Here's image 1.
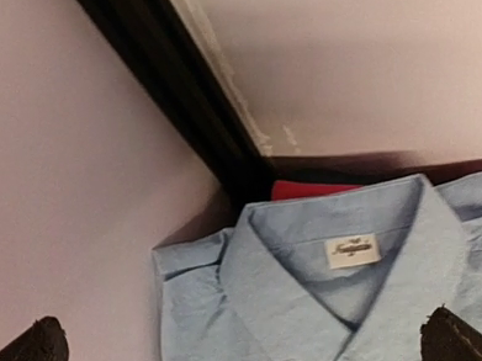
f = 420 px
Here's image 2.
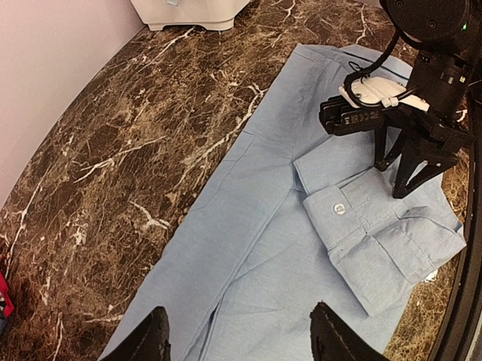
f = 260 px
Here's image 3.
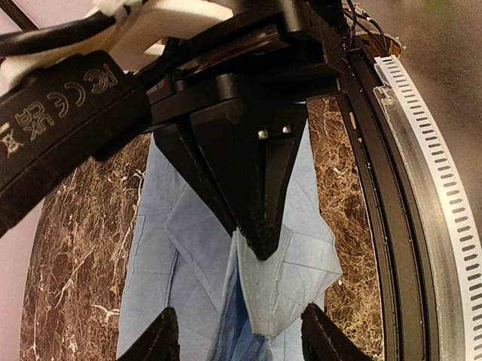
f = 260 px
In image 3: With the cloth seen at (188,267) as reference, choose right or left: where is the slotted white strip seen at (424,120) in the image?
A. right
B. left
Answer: A
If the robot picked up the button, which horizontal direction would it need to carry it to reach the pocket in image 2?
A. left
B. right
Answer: A
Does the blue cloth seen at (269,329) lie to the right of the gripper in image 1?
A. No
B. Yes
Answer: B
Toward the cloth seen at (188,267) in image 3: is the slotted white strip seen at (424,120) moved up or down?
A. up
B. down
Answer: B
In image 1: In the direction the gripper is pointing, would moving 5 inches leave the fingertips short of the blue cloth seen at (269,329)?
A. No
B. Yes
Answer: A
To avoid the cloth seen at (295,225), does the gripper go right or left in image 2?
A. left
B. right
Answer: A
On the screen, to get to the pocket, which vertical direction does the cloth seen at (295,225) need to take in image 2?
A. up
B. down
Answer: A
